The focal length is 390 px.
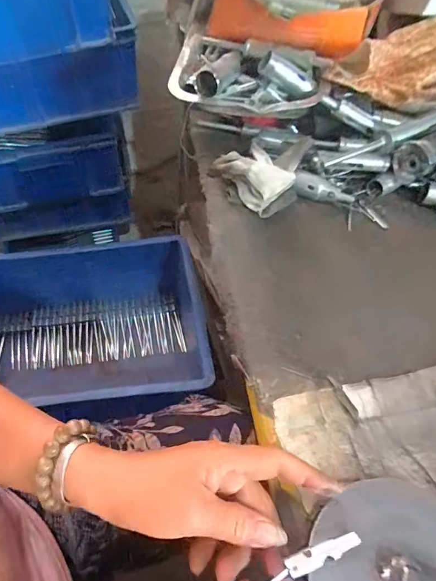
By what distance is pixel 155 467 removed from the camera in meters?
0.25

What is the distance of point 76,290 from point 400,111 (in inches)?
20.92

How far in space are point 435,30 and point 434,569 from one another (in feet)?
1.72

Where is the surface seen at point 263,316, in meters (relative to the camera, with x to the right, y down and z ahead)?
(0.037, 0.029, 0.373)

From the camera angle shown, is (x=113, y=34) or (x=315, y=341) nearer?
(x=315, y=341)

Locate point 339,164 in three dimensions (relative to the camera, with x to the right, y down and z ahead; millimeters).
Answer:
(122, -130, 460)

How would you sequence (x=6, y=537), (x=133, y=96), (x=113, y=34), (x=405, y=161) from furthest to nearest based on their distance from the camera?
(x=133, y=96)
(x=113, y=34)
(x=405, y=161)
(x=6, y=537)

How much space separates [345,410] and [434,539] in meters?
0.10

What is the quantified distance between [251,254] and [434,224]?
21.6 centimetres

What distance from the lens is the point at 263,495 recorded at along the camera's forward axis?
274 millimetres

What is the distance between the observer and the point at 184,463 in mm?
249

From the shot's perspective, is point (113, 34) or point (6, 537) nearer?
point (6, 537)

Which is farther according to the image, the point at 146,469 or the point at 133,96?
the point at 133,96

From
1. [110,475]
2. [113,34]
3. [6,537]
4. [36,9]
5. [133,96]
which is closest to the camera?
[110,475]

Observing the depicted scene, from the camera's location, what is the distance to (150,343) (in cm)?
68.3

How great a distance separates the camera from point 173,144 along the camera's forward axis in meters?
1.18

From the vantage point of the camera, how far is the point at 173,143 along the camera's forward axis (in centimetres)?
117.6

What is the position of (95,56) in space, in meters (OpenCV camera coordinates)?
(-0.206, -0.369, 0.631)

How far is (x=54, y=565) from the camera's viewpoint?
319mm

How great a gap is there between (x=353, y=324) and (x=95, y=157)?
0.59m

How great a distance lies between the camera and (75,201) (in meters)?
0.87

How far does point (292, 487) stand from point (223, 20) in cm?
50.5

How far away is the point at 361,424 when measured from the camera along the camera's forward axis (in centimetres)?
32.2
